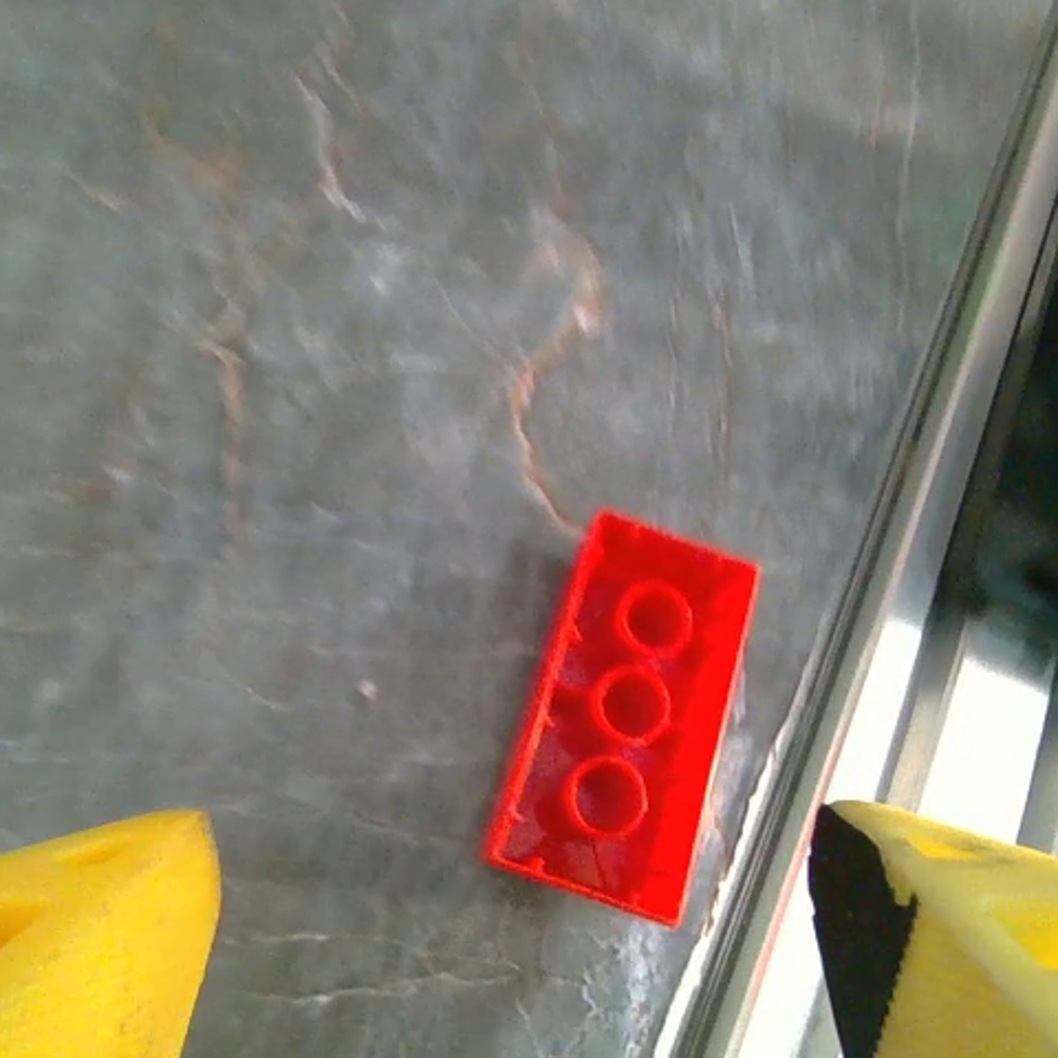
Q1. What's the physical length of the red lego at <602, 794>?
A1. Approx. 6.4cm

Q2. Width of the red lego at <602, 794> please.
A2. Approx. 3.3cm

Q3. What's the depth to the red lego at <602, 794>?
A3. Approx. 14.7cm

